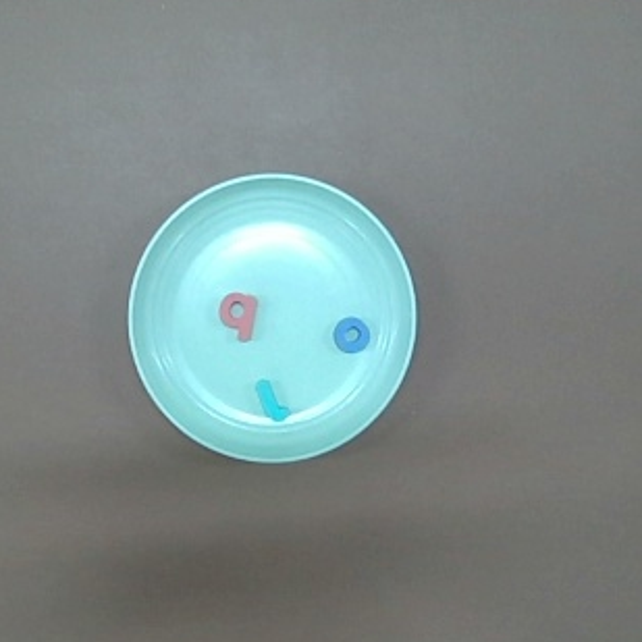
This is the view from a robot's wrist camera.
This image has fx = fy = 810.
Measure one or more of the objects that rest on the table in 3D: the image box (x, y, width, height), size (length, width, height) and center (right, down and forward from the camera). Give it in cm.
- blue plate: [129, 175, 287, 288]; [19.3, 19.1, 2.0]; [-3.5, 0.1, 56.8] cm

